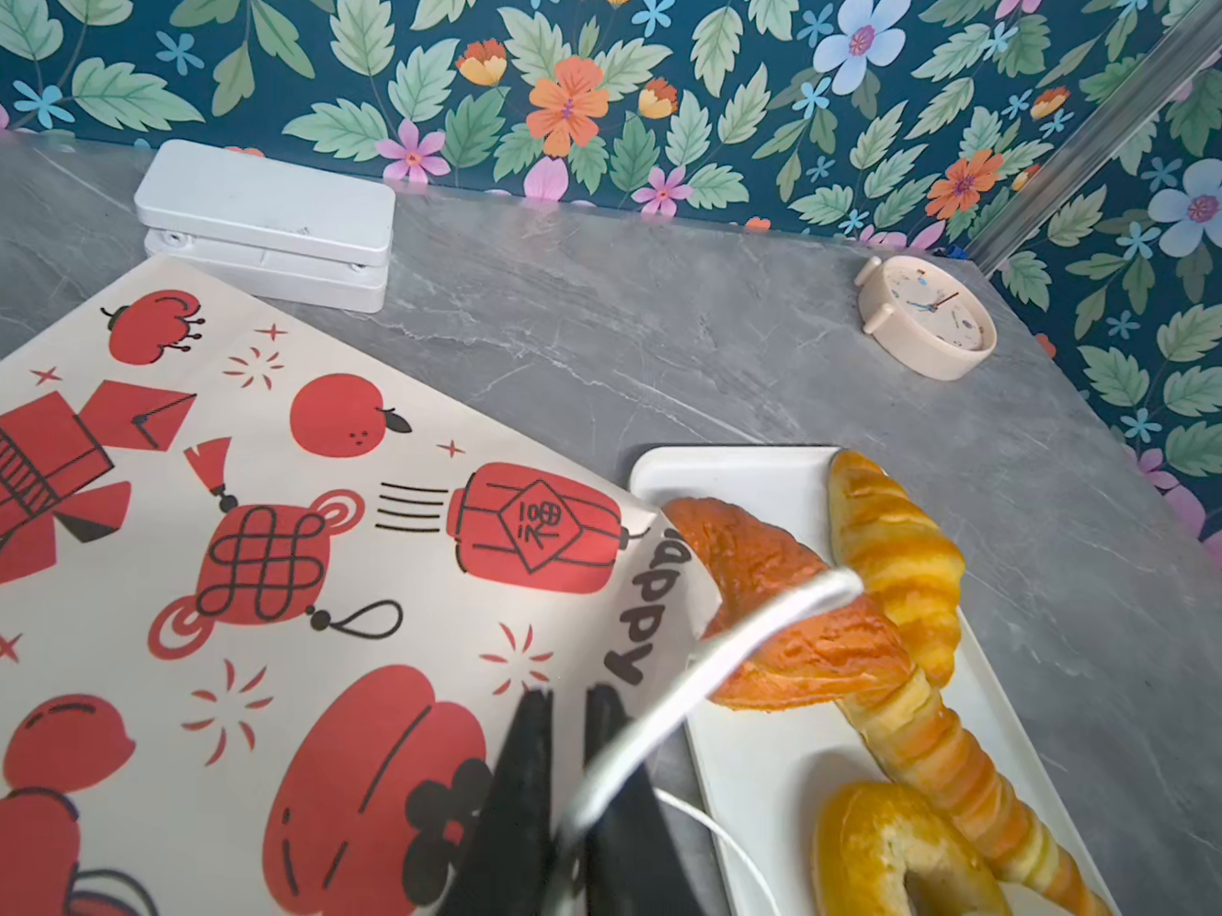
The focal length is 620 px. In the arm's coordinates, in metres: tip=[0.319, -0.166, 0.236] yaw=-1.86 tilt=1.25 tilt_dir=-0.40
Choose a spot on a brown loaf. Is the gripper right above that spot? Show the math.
Brown loaf: pixel (924, 749)
Where the gripper would land: (397, 901)
Gap right in the picture ≈ 0.254 m
Gap up in the picture ≈ 0.058 m
Picture right, in the arm's axes = (cos(yaw), sin(yaw)) = (cos(-1.86), sin(-1.86)) = (-0.285, -0.958)
Picture up, in the arm's axes = (-sin(yaw), cos(yaw)) = (0.958, -0.285)
Move = gap right · picture right + gap up · picture up = 0.254 · (-0.285, -0.958) + 0.058 · (0.958, -0.285) = (-0.017, -0.260) m
New position = tip + move = (0.319, -0.166) + (-0.017, -0.260) = (0.302, -0.426) m
Distance to move = √((-0.017)² + (-0.260)²) = 0.261 m
Lined up (within 0.02 m)? 0.261 ≥ 0.02, so no
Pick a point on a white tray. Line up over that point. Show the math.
White tray: pixel (770, 761)
Where the gripper would land: (397, 901)
Gap right in the picture ≈ 0.179 m
Gap up in the picture ≈ 0.054 m
Picture right, in the arm's axes = (cos(yaw), sin(yaw)) = (cos(-1.86), sin(-1.86)) = (-0.285, -0.958)
Picture up, in the arm's axes = (-sin(yaw), cos(yaw)) = (0.958, -0.285)
Move = gap right · picture right + gap up · picture up = 0.179 · (-0.285, -0.958) + 0.054 · (0.958, -0.285) = (0.001, -0.187) m
New position = tip + move = (0.319, -0.166) + (0.001, -0.187) = (0.320, -0.353) m
Distance to move = √(0.001² + (-0.187)²) = 0.187 m
Lined up already (within 0.02 m)? 0.187 ≥ 0.02, so no
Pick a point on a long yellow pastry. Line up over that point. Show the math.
Long yellow pastry: pixel (887, 538)
Where the gripper would land: (397, 901)
Gap right in the picture ≈ 0.265 m
Gap up in the picture ≈ 0.164 m
Picture right, in the arm's axes = (cos(yaw), sin(yaw)) = (cos(-1.86), sin(-1.86)) = (-0.285, -0.958)
Picture up, in the arm's axes = (-sin(yaw), cos(yaw)) = (0.958, -0.285)
Move = gap right · picture right + gap up · picture up = 0.265 · (-0.285, -0.958) + 0.164 · (0.958, -0.285) = (0.082, -0.301) m
New position = tip + move = (0.319, -0.166) + (0.082, -0.301) = (0.401, -0.467) m
Distance to move = √(0.082² + (-0.301)²) = 0.312 m
Lined up already (within 0.02 m)? 0.312 ≥ 0.02, so no
